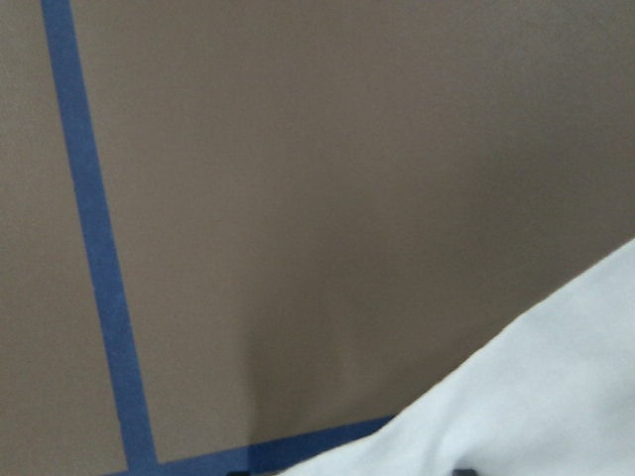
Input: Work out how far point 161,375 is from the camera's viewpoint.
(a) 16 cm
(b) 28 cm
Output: (a) 16 cm
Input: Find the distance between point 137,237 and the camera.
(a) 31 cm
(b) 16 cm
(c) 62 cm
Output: (b) 16 cm
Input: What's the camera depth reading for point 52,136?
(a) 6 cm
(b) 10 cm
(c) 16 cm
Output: (c) 16 cm
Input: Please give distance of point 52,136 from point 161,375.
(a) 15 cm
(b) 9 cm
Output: (b) 9 cm
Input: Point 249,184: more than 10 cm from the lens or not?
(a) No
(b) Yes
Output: (b) Yes
